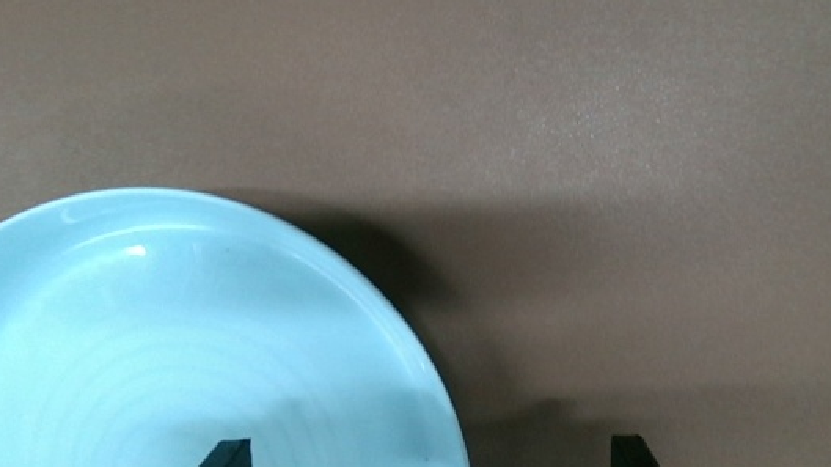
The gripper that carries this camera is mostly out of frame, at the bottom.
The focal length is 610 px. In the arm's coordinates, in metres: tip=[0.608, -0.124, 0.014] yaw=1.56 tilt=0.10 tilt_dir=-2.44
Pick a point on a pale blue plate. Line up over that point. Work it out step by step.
Pale blue plate: at (148, 326)
Spot straight below the gripper: (437, 429)
Error right in the image ≈ -0.090 m
Error up in the image ≈ 0.029 m
Image right, in the arm's axes = (cos(yaw), sin(yaw)) = (cos(1.56), sin(1.56)) = (0.011, 1.000)
Image up, in the arm's axes = (-sin(yaw), cos(yaw)) = (-1.000, 0.011)
Move = error right · image right + error up · image up = -0.090 · (0.011, 1.000) + 0.029 · (-1.000, 0.011) = (-0.030, -0.090) m
Target = tip + move = (0.608, -0.124) + (-0.030, -0.090) = (0.578, -0.214) m
Distance to move = √((-0.030)² + (-0.090)²) = 0.095 m
Lined up to begin with (within 0.02 m)? 0.095 ≥ 0.02, so no
